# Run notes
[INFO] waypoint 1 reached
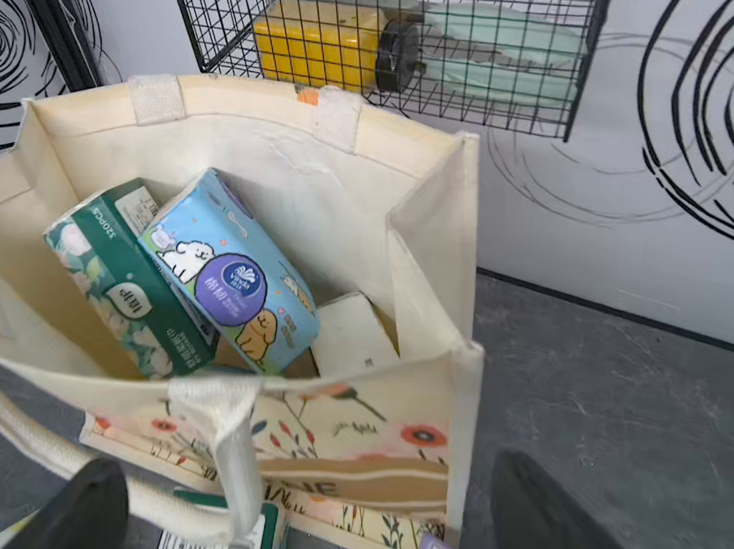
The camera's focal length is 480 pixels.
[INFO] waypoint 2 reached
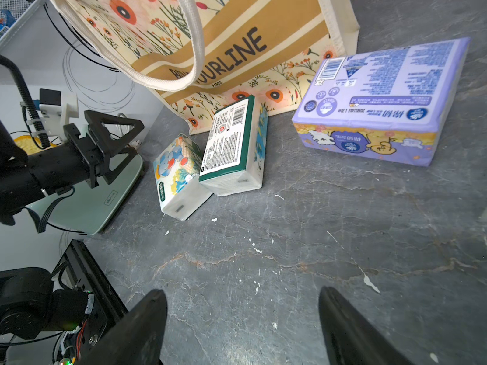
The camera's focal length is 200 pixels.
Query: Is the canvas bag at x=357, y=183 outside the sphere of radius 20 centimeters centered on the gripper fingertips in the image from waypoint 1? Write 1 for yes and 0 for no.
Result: 1
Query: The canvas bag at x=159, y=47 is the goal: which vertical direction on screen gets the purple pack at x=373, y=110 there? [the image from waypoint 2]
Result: Up.
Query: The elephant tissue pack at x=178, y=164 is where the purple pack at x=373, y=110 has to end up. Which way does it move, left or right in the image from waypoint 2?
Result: Left.
